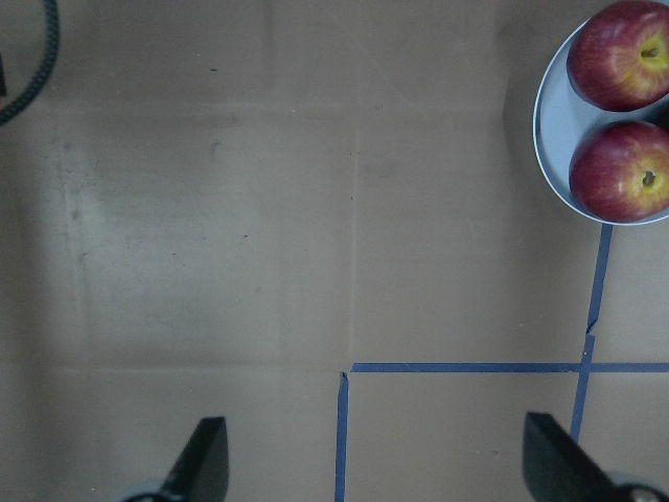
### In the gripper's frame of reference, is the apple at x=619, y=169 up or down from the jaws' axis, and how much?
Up 9.8 cm.

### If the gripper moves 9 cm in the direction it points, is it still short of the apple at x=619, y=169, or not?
Yes.

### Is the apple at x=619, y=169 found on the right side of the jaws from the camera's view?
Yes.

